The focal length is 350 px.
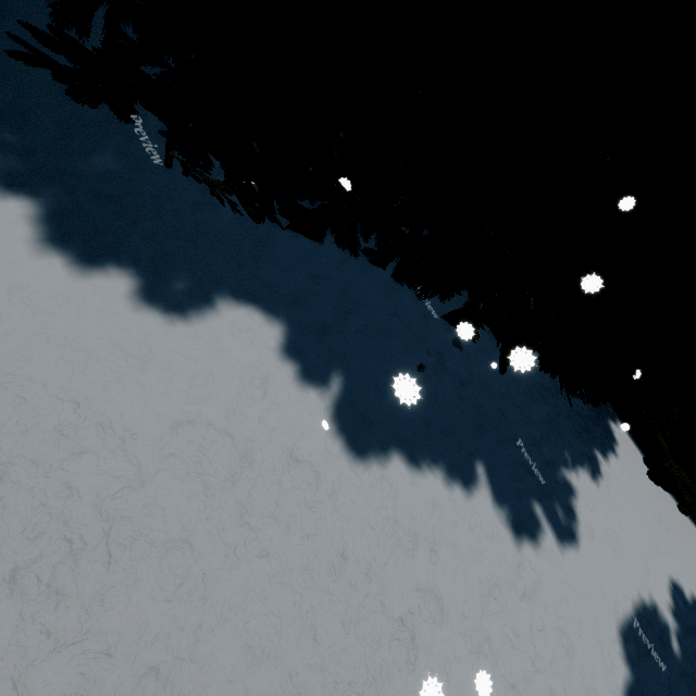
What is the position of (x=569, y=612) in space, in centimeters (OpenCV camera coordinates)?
(241, 288, 378)

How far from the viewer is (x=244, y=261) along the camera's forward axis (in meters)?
3.40

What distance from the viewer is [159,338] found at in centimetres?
264

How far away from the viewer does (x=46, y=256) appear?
246 cm

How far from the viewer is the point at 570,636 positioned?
3637 mm

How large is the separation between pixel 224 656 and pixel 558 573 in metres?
3.72

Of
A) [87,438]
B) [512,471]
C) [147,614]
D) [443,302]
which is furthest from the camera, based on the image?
[443,302]

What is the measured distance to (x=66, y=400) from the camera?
2182 mm

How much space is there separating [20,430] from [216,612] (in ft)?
5.20

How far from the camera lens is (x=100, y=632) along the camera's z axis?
1.84 meters

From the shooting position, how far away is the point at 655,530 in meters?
5.64

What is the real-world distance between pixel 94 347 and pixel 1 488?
928mm

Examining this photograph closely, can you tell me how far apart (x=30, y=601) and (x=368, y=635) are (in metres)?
2.09

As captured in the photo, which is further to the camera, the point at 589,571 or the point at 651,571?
the point at 651,571

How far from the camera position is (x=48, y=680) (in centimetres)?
167

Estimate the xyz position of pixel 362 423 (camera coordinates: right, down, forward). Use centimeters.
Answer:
(14, 73, 335)

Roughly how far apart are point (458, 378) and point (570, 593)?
8.74 feet

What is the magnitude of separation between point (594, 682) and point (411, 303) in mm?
4473

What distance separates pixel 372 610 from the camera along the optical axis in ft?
8.69

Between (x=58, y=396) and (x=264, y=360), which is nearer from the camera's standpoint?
(x=58, y=396)

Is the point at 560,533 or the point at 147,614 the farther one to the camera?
the point at 560,533

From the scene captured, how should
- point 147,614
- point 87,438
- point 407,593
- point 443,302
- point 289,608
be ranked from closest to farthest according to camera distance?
point 147,614 → point 87,438 → point 289,608 → point 407,593 → point 443,302

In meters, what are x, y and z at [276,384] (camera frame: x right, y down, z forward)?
(-0.62, 0.32, 3.02)
